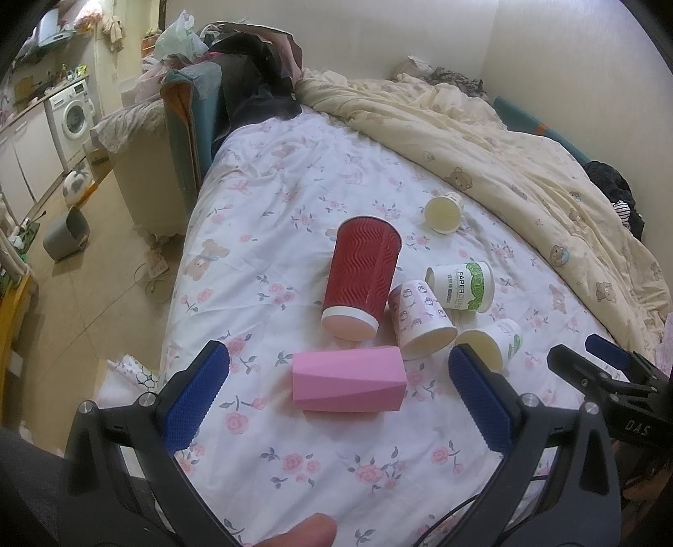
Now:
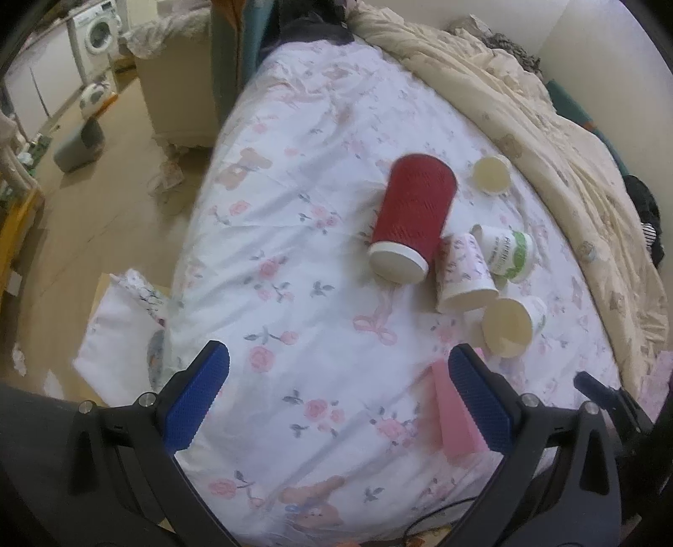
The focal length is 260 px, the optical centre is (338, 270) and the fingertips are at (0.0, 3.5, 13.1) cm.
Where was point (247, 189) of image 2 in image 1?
[210, 278]
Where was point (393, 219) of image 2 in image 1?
[340, 284]
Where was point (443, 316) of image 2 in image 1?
[410, 362]
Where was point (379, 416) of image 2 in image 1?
[356, 464]
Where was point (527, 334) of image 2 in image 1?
[497, 360]
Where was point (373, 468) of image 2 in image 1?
[359, 511]
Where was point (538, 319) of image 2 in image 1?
[508, 341]
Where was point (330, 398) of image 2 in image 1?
[304, 452]
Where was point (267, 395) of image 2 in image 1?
[245, 453]
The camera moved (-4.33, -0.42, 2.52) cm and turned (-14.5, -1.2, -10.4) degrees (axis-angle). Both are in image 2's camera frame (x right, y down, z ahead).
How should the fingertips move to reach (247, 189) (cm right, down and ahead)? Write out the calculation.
Same point in image 1: (210, 278)
Lens distortion: too large to triangulate
Depth by eye: about 24.5 cm
Right of the camera: about -9.2 cm
Down from the camera: about -8.2 cm
Offset = (right, down, depth) - fingertips = (-9.2, -8.2, 24.5) - (0.0, 3.5, 13.1) = (-9.2, -11.7, 11.4) cm
Between the fingers? no
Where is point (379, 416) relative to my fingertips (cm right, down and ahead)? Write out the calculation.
Same point in image 1: (356, 464)
Lens distortion: too large to triangulate
Depth by eye: about 20.3 cm
Right of the camera: about 3.7 cm
Down from the camera: about 13.1 cm
Offset = (right, down, depth) - fingertips = (3.7, 13.1, 20.3) - (0.0, 3.5, 13.1) = (3.7, 9.6, 7.2) cm
Between the fingers? no
